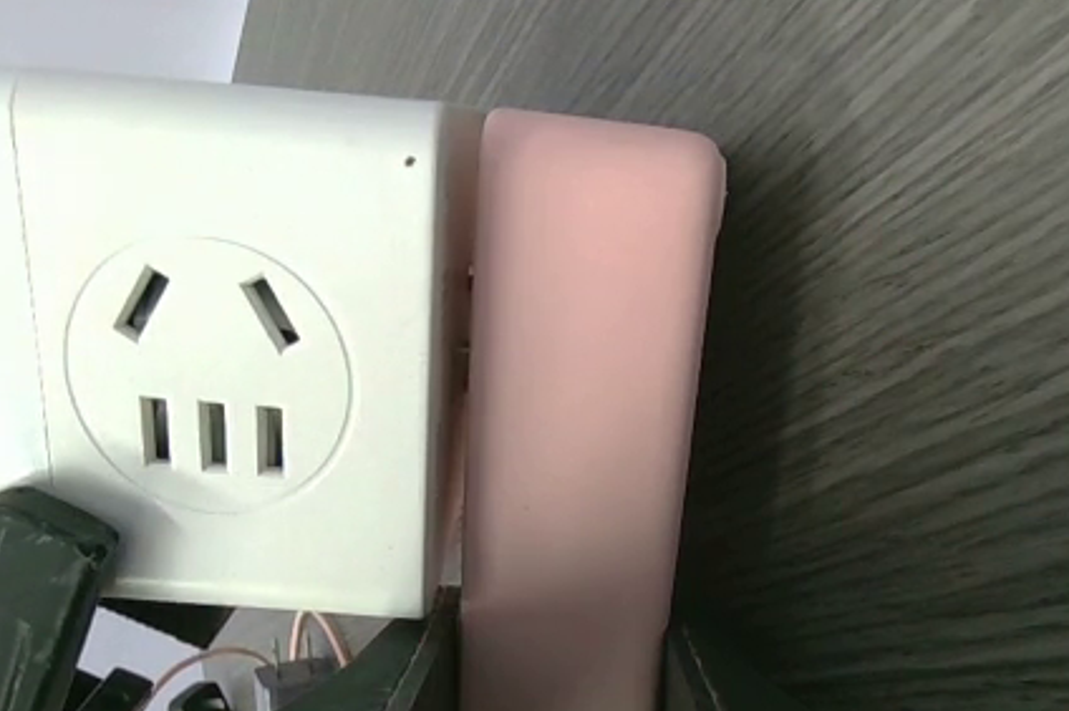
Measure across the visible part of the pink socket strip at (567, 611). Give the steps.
Real size ≈ 2.5 cm
Opposite edges: (465, 604), (666, 618)
Size in pixels = √((666 - 465)² + (618 - 604)²) = 201 px
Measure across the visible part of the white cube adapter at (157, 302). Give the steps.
Real size ≈ 5.6 cm
Opposite edges: (137, 595), (173, 85)
Size in pixels = √((173 - 137)² + (595 - 85)²) = 511 px
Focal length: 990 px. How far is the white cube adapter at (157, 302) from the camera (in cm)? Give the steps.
Distance from the camera = focal length × real size / size in pixels = 990 × 5.6 / 511 = 10.8 cm
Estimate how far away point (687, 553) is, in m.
0.157
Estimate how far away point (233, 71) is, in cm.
45.4
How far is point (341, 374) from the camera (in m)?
0.105
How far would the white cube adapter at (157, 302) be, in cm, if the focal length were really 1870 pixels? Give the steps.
Distance from the camera = focal length × real size / size in pixels = 1870 × 5.6 / 511 = 20.5 cm
